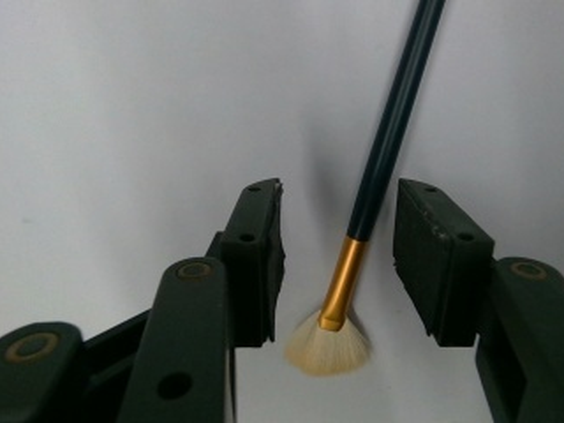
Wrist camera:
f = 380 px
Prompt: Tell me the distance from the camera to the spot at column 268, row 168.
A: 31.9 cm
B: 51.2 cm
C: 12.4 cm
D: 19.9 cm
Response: C: 12.4 cm

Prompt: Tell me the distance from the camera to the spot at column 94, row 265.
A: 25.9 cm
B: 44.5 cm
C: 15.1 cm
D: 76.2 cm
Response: C: 15.1 cm

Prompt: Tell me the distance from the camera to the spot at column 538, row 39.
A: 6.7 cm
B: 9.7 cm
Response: B: 9.7 cm

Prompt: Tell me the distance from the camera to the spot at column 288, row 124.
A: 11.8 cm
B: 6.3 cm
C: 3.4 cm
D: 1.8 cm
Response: A: 11.8 cm

